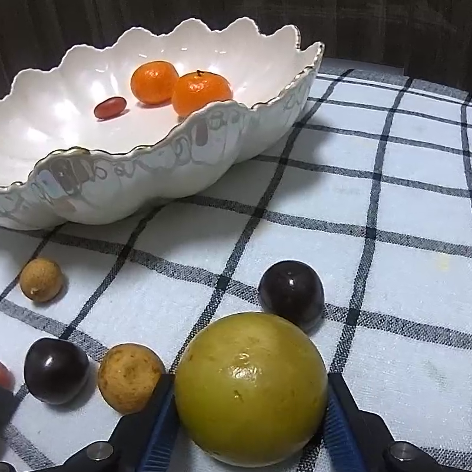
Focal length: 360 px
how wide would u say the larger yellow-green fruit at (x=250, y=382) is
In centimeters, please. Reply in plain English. The estimated width of the larger yellow-green fruit at (x=250, y=382) is 4.4cm.
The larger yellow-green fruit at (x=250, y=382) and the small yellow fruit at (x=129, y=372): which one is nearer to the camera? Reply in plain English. Between the larger yellow-green fruit at (x=250, y=382) and the small yellow fruit at (x=129, y=372), the lens is nearest to the larger yellow-green fruit.
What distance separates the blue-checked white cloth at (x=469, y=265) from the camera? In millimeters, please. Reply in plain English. The z-distance from the camera to the blue-checked white cloth at (x=469, y=265) is 156mm.
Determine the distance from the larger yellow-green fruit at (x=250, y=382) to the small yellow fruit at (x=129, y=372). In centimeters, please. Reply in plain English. The distance of the larger yellow-green fruit at (x=250, y=382) from the small yellow fruit at (x=129, y=372) is about 4.9cm.
